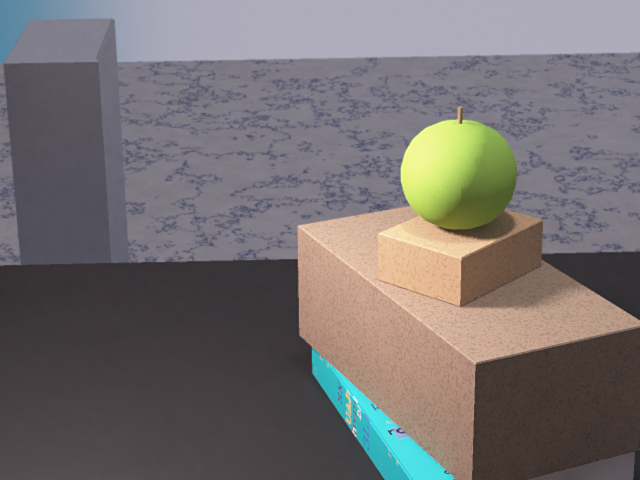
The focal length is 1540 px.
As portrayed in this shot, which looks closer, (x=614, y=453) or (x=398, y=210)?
(x=614, y=453)

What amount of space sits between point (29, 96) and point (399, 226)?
1.195 m

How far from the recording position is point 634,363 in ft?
2.898

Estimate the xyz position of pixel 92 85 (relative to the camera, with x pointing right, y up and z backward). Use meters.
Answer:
(-0.301, 0.205, -2.036)

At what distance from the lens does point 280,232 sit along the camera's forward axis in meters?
3.524

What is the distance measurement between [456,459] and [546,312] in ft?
0.332

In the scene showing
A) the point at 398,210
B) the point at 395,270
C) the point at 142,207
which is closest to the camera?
the point at 395,270

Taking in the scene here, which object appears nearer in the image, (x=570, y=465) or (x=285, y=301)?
(x=570, y=465)

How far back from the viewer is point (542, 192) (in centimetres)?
375.9

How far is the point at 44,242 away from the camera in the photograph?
2.115 m

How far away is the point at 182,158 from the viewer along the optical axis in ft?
13.232

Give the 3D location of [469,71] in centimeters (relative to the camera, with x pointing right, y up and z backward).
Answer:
(46.8, 52.7, -481.0)

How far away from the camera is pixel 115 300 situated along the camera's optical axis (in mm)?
1186

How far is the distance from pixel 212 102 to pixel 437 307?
3661mm

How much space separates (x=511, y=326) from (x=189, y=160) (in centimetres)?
318.2

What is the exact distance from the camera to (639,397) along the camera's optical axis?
35.19 inches

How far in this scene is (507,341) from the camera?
85.9 centimetres
